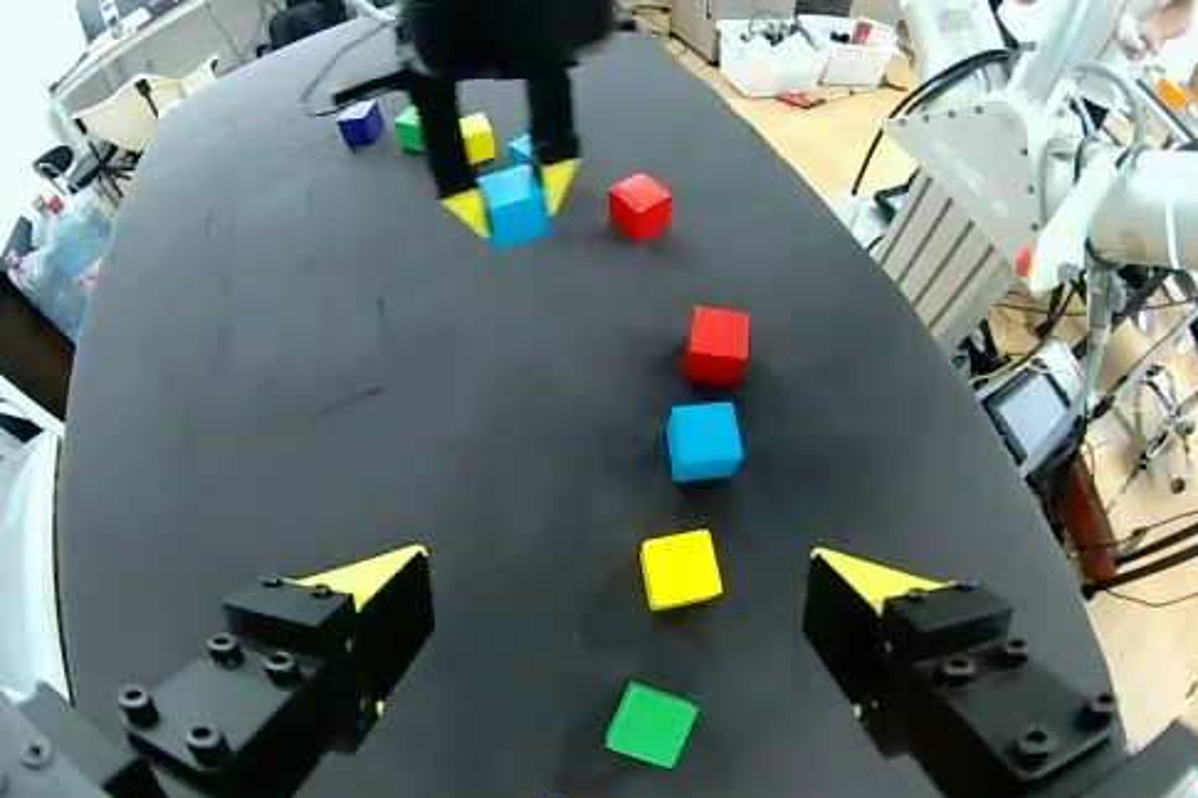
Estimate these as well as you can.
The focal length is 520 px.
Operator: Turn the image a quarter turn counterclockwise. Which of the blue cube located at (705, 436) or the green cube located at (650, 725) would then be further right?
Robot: the green cube
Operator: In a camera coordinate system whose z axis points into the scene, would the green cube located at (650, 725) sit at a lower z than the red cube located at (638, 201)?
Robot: yes
